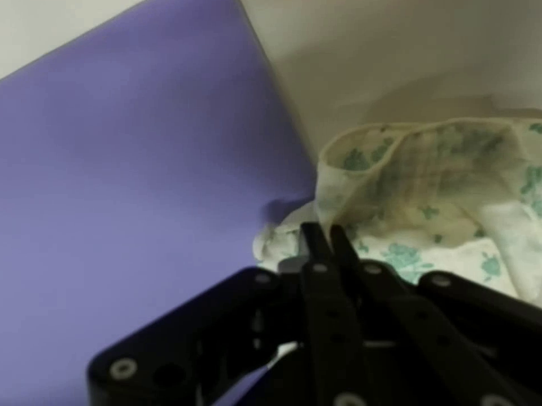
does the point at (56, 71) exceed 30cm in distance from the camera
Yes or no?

no

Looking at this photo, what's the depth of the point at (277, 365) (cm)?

Looks like 9.0cm.

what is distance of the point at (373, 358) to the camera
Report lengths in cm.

Somewhere near 9.2cm.

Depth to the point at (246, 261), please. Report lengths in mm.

Somewhere near 200mm.

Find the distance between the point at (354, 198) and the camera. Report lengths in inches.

Roughly 6.4in.

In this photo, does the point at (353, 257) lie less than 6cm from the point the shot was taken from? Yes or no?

no

